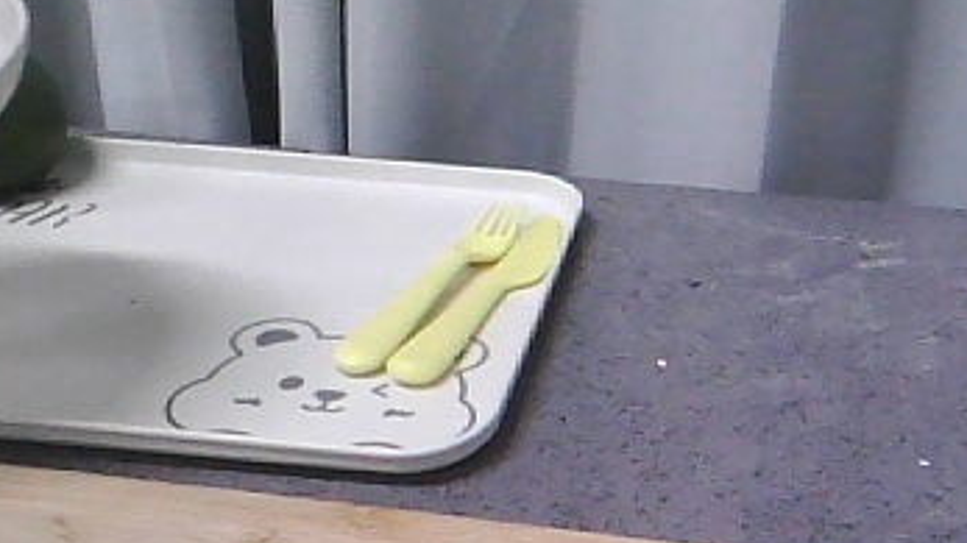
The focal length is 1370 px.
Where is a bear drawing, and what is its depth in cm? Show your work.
Pixel: (324, 380)
Edge pixels: (211, 371), (466, 397)
Apparent size = sqrt((466 - 211)**2 + (397 - 371)**2) = 256 px
Actual size ~ 10.1 cm
Depth = focal length * actual size / apparent size = 1370 * 10.1 / 256 = 54.1 cm
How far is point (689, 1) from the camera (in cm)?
69.8
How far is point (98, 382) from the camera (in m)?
0.524
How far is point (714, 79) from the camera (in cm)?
71.2
